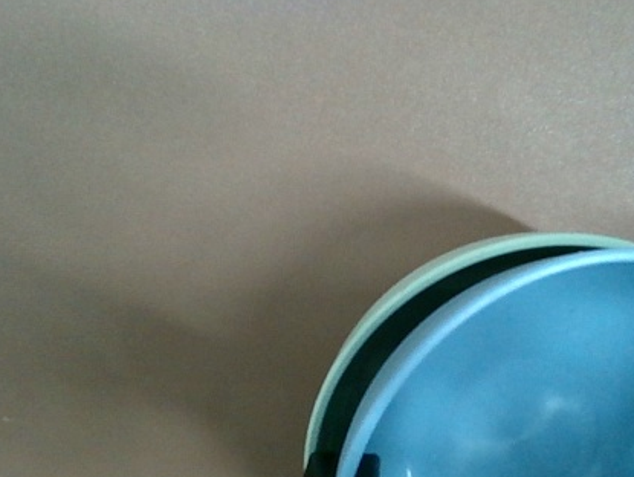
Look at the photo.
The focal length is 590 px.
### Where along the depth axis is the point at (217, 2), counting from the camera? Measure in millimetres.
186 millimetres

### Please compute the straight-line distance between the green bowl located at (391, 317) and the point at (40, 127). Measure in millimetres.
123 millimetres

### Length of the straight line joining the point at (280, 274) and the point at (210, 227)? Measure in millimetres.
28 millimetres

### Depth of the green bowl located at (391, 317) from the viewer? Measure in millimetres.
168 millimetres

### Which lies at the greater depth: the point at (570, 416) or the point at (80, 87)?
The point at (80, 87)

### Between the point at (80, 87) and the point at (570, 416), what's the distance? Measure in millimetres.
178 millimetres

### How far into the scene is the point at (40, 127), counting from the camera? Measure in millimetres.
194 millimetres

